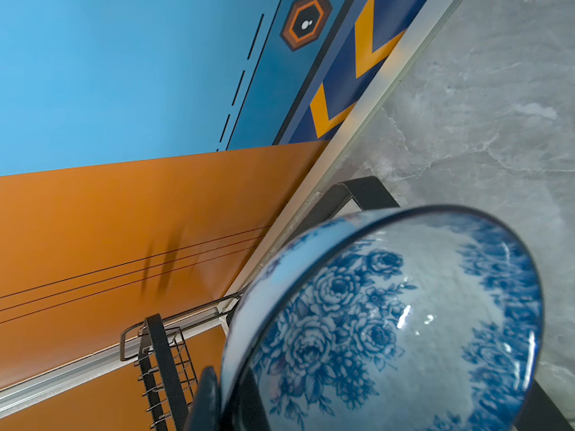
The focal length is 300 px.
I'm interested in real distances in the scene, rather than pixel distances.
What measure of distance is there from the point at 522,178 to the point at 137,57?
0.303 meters

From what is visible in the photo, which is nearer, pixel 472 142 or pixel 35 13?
pixel 35 13

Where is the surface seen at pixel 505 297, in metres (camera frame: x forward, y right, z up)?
(0.127, 0.076, -0.027)

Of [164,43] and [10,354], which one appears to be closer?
[164,43]

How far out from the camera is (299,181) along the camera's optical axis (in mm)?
490

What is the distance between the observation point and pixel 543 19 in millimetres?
246

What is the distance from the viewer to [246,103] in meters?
0.290

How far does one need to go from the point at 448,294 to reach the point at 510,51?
222 millimetres

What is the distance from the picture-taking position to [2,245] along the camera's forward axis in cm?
25.0

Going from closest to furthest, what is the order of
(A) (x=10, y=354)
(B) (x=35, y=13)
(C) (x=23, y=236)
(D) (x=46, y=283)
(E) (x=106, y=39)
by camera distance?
(B) (x=35, y=13) → (E) (x=106, y=39) → (C) (x=23, y=236) → (D) (x=46, y=283) → (A) (x=10, y=354)

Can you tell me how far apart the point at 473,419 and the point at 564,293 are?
0.187 m

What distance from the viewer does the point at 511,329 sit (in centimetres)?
12.9

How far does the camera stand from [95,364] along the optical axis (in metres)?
0.634

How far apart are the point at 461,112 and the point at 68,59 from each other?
12.30 inches

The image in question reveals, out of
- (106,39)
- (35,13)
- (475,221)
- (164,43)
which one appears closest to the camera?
(475,221)

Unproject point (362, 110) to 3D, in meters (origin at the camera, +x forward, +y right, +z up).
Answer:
(0.371, 0.082, 0.115)

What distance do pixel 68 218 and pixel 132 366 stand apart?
573 millimetres

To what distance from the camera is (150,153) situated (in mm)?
270

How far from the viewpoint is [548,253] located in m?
0.270

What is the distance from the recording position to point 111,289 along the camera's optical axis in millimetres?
440

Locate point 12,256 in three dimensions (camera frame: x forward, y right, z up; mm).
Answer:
(269, -293, -41)

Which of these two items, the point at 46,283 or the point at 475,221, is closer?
the point at 475,221

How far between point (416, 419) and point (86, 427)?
0.764m
